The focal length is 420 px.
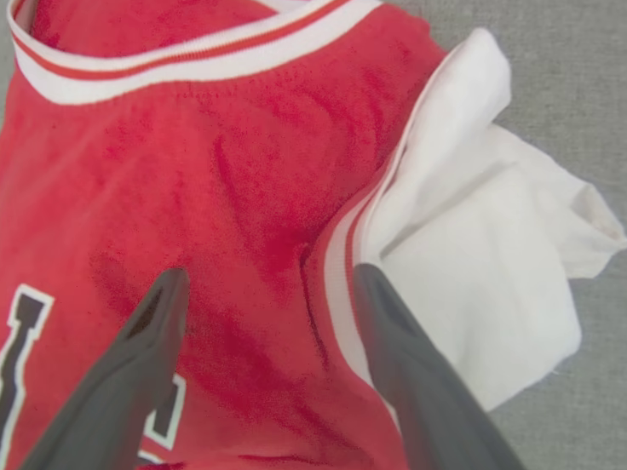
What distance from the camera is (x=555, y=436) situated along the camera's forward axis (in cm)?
14.7

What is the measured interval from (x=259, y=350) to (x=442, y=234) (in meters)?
0.068

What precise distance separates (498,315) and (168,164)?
111 mm

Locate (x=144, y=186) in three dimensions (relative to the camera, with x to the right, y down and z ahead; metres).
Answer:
(-0.049, -0.014, 0.119)

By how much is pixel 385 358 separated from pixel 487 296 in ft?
0.210

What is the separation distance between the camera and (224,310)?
12.4cm

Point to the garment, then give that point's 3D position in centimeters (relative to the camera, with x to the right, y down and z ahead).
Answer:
[224,211], at (-2.6, -0.7, 12.2)

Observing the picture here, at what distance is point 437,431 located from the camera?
0.065m

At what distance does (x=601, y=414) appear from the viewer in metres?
0.146

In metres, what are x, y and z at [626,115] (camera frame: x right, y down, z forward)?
(0.113, -0.043, 0.153)

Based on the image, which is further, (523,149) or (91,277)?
(523,149)

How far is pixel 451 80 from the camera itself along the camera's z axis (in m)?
0.120

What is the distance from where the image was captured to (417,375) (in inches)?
2.91

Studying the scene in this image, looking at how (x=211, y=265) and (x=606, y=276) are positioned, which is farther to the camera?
(x=606, y=276)

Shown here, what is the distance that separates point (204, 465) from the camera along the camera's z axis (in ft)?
0.410

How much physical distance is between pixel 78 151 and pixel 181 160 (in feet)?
0.104

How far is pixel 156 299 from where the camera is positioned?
89 millimetres
